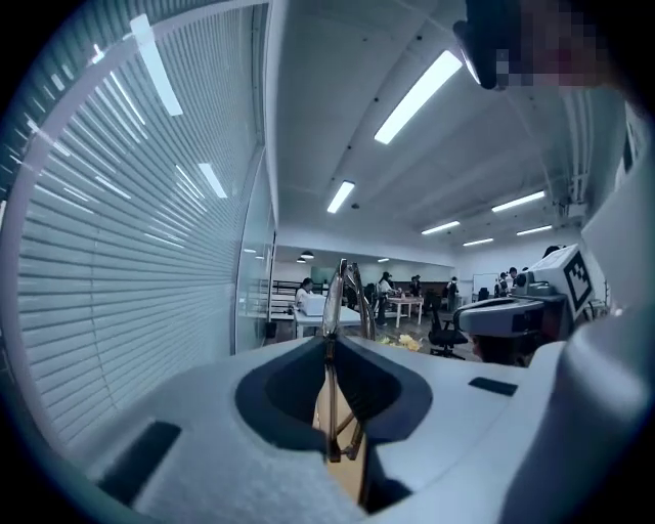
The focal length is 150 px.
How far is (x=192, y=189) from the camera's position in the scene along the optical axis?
39.6 centimetres

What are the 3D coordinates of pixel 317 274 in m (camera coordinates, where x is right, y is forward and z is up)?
(-0.354, 5.648, -0.502)

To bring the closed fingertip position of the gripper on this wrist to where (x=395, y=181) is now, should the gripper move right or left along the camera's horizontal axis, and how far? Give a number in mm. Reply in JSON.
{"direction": "right", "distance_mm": 1686}

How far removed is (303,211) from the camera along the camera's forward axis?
470.4cm

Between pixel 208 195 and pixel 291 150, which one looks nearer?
pixel 208 195

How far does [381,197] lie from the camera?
4.164 metres

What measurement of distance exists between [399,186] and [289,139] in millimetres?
2862

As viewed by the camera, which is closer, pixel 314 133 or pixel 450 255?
pixel 314 133

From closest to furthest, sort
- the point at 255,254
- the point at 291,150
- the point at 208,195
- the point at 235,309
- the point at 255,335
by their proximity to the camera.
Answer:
the point at 208,195 < the point at 235,309 < the point at 255,254 < the point at 255,335 < the point at 291,150

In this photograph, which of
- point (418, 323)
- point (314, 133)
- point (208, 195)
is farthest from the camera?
point (418, 323)

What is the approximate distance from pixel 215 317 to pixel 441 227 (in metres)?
5.016

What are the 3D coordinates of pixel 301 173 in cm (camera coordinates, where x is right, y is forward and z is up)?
(-61.9, 337.1, 209.5)

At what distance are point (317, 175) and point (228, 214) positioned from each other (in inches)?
127.16

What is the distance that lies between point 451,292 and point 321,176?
720.4cm

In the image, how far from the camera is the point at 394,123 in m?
1.273

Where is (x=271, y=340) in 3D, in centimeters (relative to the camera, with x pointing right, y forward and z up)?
(-112.7, 283.6, -160.7)

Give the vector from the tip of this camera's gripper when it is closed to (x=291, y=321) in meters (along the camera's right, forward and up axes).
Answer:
(-1.034, 4.046, -1.671)

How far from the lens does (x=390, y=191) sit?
12.709ft

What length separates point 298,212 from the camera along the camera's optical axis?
15.335 ft

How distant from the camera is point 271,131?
3.930 feet

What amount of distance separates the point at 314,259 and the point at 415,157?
431.0 cm

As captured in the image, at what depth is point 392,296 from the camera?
4293 mm

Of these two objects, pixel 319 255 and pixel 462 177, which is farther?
pixel 319 255

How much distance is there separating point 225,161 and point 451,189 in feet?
15.705

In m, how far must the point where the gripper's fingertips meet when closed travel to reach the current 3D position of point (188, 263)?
0.599

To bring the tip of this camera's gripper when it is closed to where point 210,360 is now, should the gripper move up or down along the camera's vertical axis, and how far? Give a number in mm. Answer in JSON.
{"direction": "down", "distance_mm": 443}

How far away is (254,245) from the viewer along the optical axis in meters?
1.504
